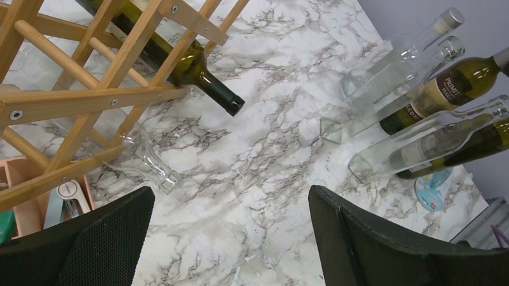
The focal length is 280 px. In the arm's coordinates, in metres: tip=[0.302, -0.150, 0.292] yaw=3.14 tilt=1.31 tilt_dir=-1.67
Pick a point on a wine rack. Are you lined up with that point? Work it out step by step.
Wine rack: at (4, 105)
Going straight down, the gripper lands at: (168, 247)
Offset right in the image ~ -0.125 m
Offset up in the image ~ 0.049 m
Image right, in the arm's axes = (cos(yaw), sin(yaw)) = (cos(3.14), sin(3.14)) = (-1.000, 0.002)
Image up, in the arm's axes = (-sin(yaw), cos(yaw)) = (-0.002, -1.000)
Move = offset right * image right + offset up * image up = -0.125 * (-1.000, 0.002) + 0.049 * (-0.002, -1.000) = (0.125, -0.049) m
Target = tip + move = (0.302, -0.150) + (0.125, -0.049) = (0.427, -0.199) m
Length of the move = sqrt(0.125**2 + (-0.049)**2) = 0.134 m
Lined up (within 0.02 m)? 0.134 >= 0.02, so no
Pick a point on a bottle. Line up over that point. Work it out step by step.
Bottle: at (191, 73)
Going straight down, the gripper lands at: (168, 247)
Offset right in the image ~ -0.002 m
Offset up in the image ~ 0.228 m
Image right, in the arm's axes = (cos(yaw), sin(yaw)) = (cos(3.14), sin(3.14)) = (-1.000, 0.002)
Image up, in the arm's axes = (-sin(yaw), cos(yaw)) = (-0.002, -1.000)
Move = offset right * image right + offset up * image up = -0.002 * (-1.000, 0.002) + 0.228 * (-0.002, -1.000) = (0.002, -0.228) m
Target = tip + move = (0.302, -0.150) + (0.002, -0.228) = (0.304, -0.378) m
Length of the move = sqrt(0.002**2 + (-0.228)**2) = 0.228 m
Lined up before the move (within 0.02 m)? 0.228 >= 0.02, so no
